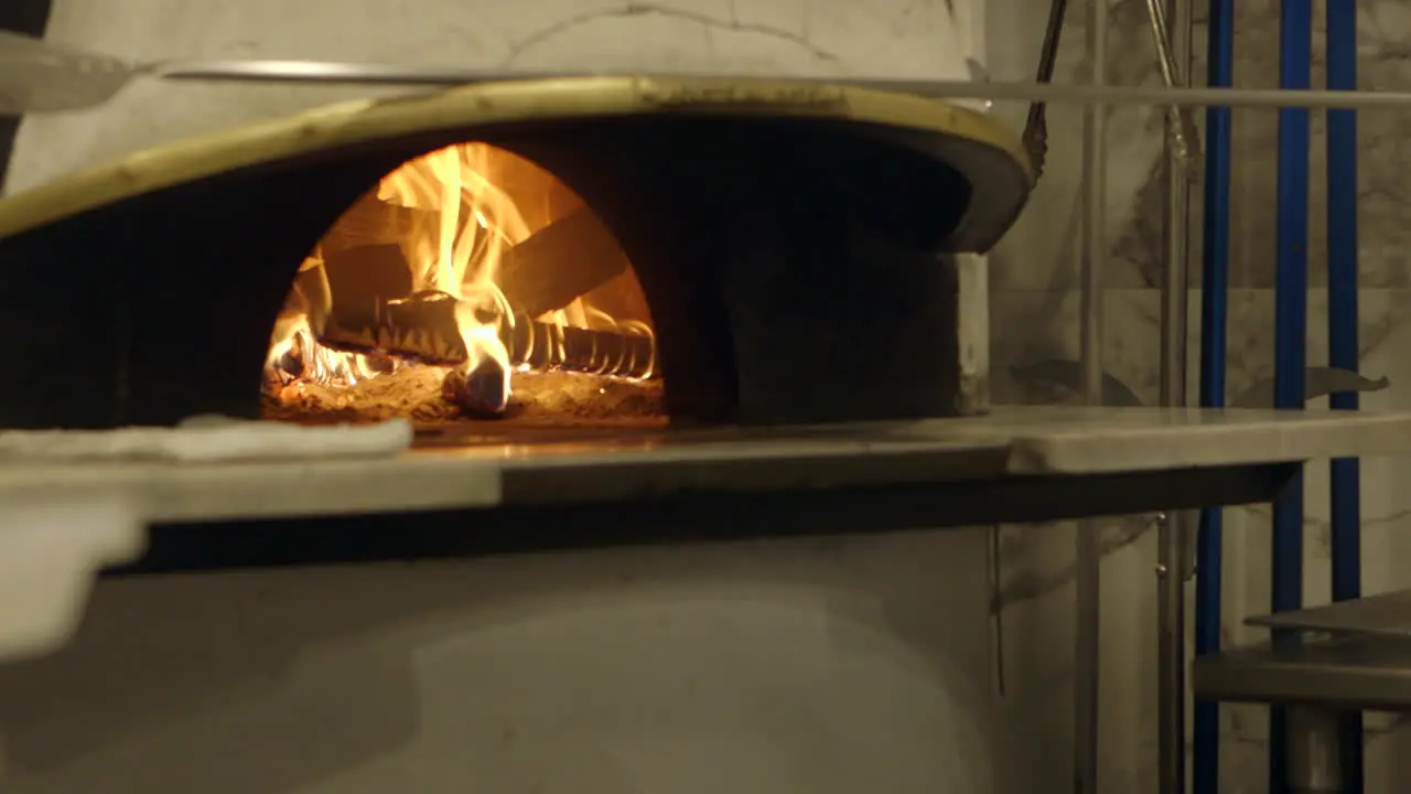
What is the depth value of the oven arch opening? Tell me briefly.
8.6ft from the camera.

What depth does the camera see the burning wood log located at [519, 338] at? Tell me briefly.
Its depth is about 8.8ft.

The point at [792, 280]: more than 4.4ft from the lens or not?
Yes.

